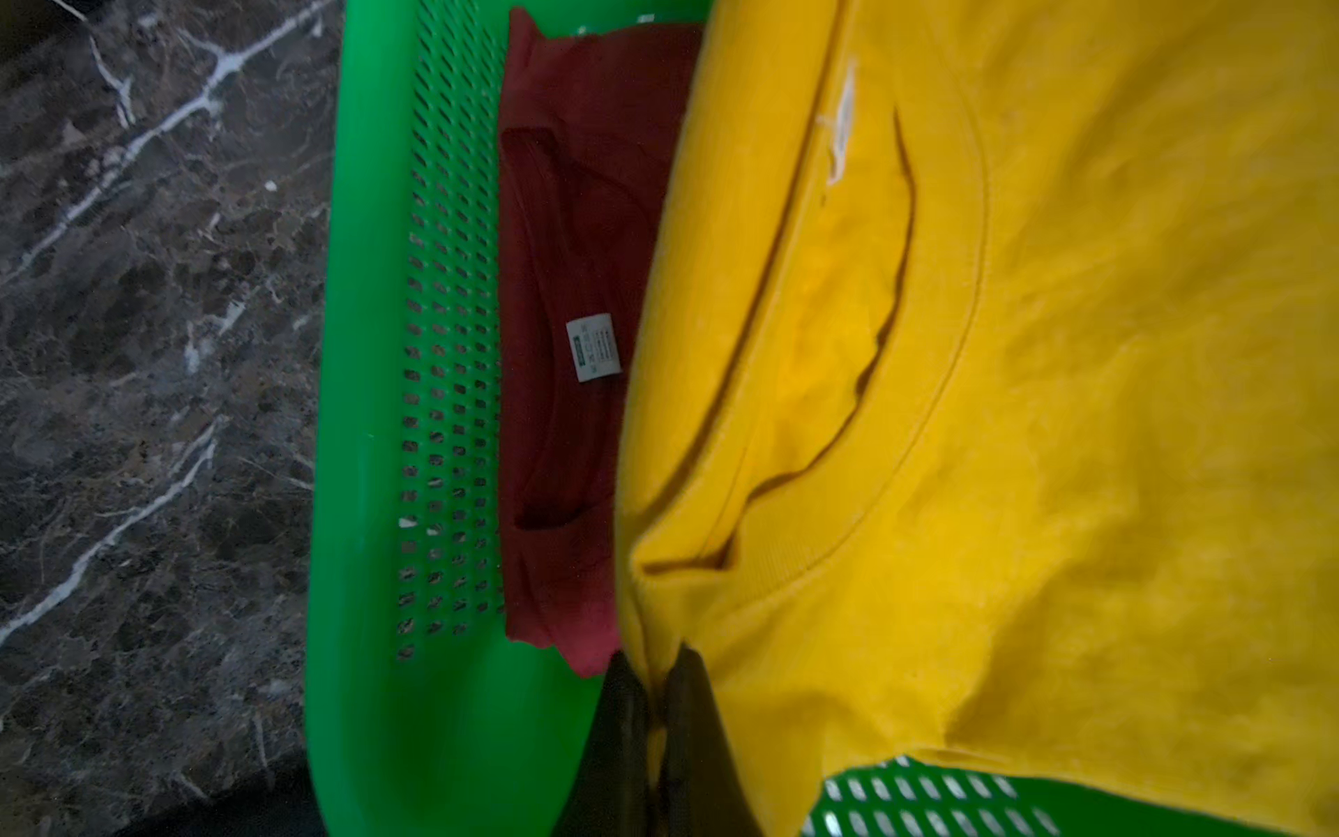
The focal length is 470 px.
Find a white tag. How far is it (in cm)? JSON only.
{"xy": [593, 329], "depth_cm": 20.0}
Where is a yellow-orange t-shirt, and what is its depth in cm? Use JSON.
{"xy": [978, 501], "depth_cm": 13.0}
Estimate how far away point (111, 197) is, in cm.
27.7
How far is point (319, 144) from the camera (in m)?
0.270
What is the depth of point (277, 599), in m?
0.232
